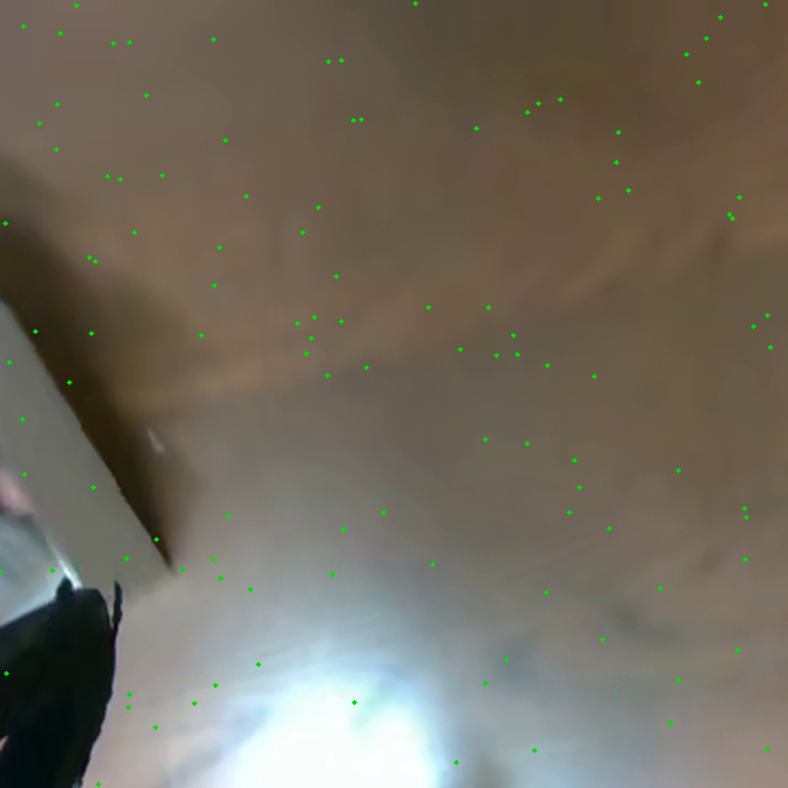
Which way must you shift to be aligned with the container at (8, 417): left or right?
left
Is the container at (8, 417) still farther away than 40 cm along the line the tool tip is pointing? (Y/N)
N
